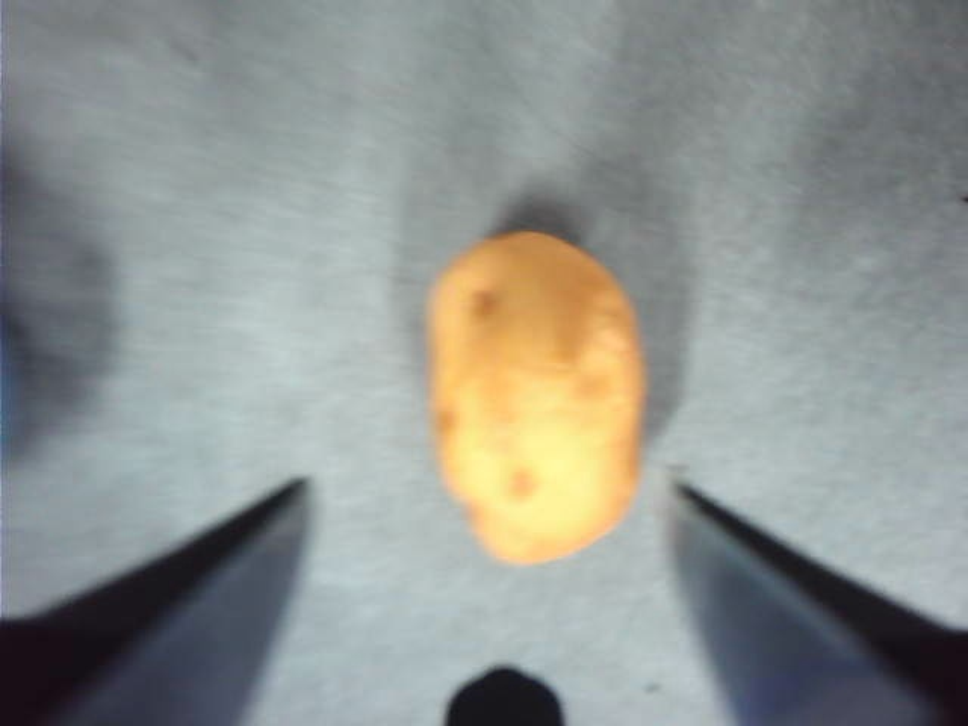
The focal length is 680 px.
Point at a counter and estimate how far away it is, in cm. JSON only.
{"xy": [227, 227], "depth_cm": 23.9}
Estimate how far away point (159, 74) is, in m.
0.233
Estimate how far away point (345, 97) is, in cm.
22.5
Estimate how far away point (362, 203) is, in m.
0.230
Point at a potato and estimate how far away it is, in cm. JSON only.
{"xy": [536, 395], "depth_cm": 16.9}
